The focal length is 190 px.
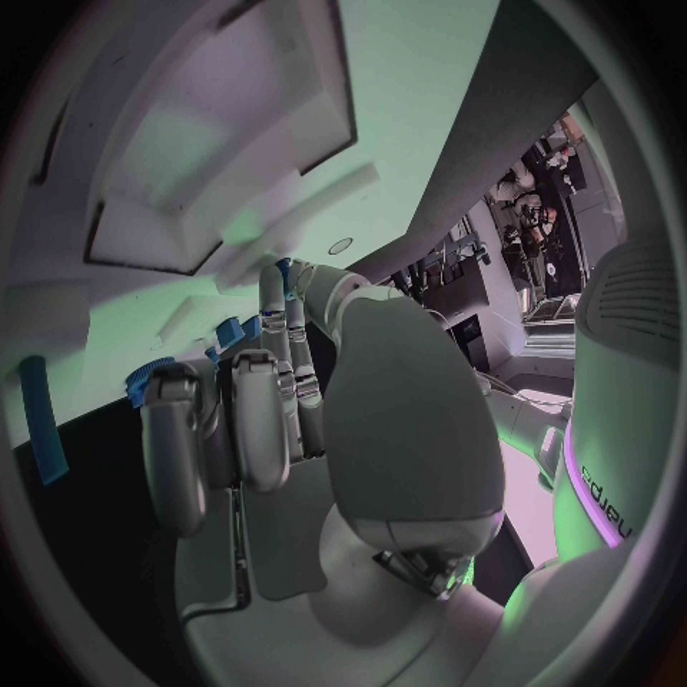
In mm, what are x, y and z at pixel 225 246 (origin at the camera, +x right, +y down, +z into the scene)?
(-57, -39, 84)

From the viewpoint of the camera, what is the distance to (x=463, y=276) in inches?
48.54

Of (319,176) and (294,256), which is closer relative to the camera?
(319,176)

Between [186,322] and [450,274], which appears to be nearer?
[186,322]

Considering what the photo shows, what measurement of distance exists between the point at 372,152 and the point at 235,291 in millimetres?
108

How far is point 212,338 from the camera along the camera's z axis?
0.182m

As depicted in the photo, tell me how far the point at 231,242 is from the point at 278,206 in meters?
0.028

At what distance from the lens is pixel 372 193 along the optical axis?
98 mm

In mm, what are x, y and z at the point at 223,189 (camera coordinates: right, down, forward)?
(-30, -32, 39)

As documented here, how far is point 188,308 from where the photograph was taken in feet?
0.341

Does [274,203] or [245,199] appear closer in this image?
[245,199]

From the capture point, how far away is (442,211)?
219 mm

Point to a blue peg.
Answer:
(45, 415)

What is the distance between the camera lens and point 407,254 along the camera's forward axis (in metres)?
0.390

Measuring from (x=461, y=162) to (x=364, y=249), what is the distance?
4.81 inches

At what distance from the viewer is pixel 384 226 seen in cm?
16.9

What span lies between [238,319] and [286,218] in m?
0.107

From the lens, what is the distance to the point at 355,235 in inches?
5.83
